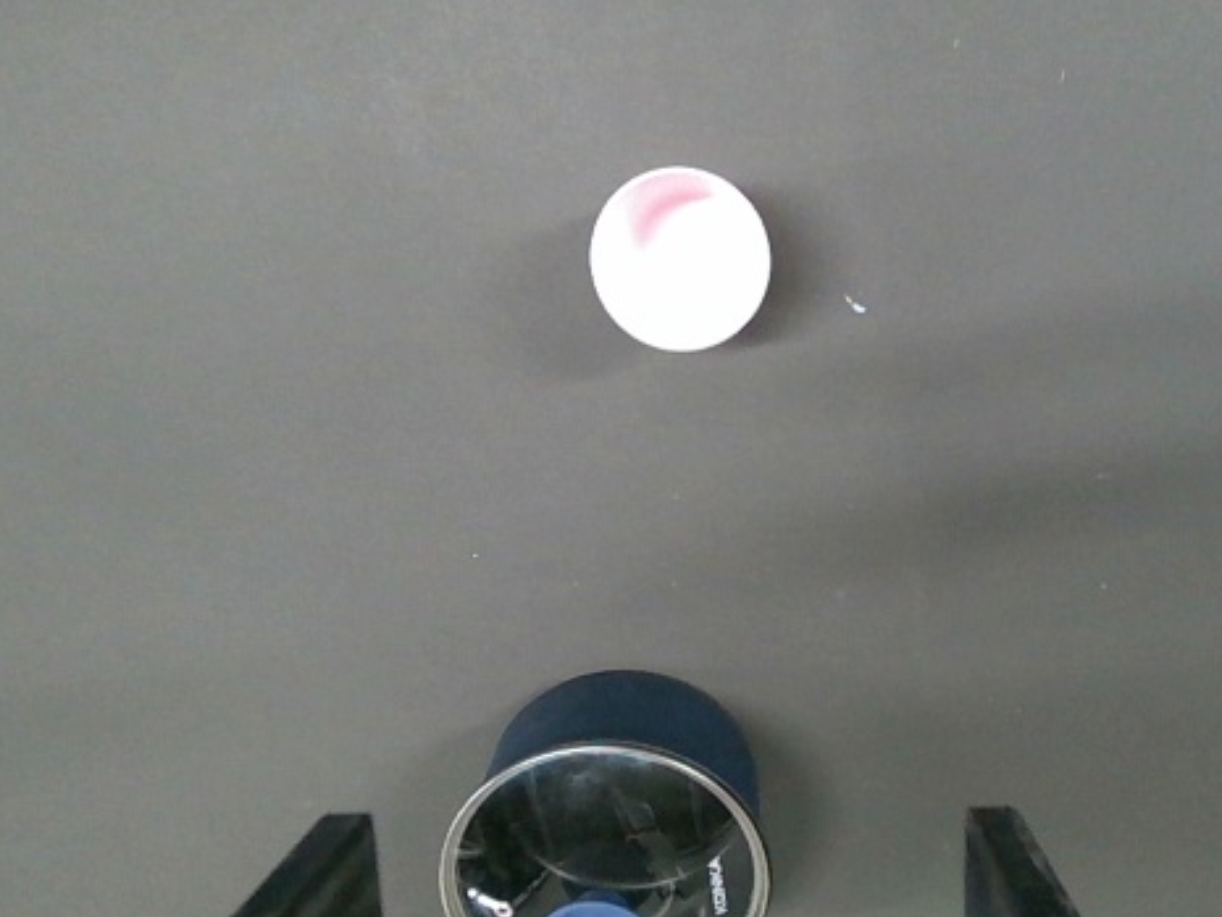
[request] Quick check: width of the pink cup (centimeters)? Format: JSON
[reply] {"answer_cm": 7.6}
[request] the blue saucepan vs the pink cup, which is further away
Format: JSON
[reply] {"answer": "blue saucepan"}
